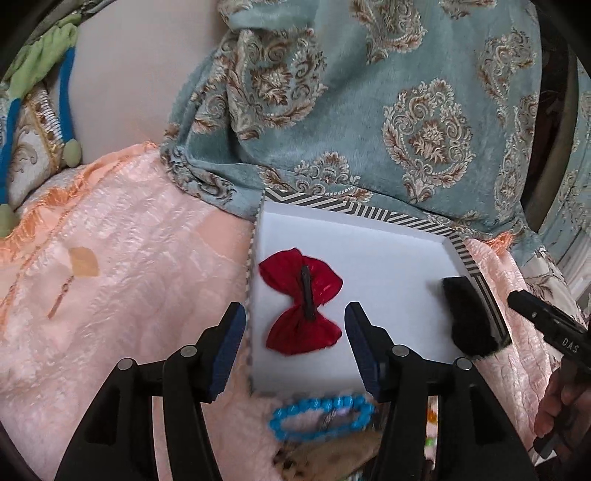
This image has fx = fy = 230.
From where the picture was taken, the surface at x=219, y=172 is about 12.6 inches away.
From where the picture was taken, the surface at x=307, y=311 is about 7.2 inches away.
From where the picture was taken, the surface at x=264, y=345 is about 6.7 inches away.
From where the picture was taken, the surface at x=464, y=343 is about 7.6 inches away.
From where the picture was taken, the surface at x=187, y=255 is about 8.2 inches away.
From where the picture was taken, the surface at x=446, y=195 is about 14.7 inches away.
